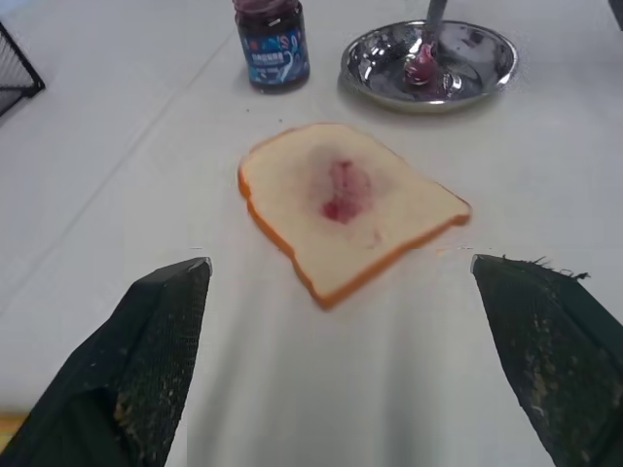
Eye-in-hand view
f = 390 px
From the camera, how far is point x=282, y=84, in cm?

33.3 cm.

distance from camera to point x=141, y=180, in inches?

11.1 in.

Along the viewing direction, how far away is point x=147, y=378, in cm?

6.5 cm.

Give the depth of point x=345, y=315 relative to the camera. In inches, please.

7.7 in.

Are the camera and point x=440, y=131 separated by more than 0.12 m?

Yes.

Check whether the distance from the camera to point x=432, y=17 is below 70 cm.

Yes.

